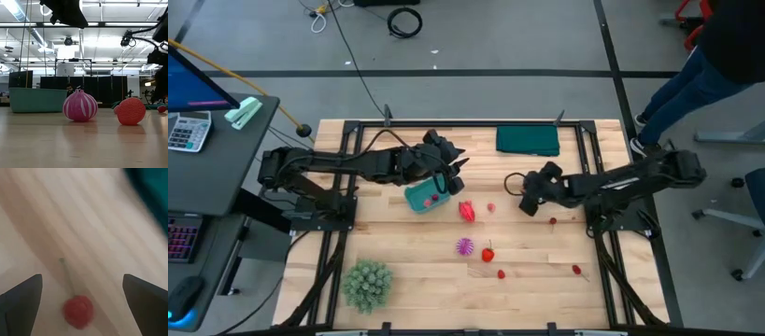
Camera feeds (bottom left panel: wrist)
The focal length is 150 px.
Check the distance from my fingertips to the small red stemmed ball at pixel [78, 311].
3.8 centimeters.
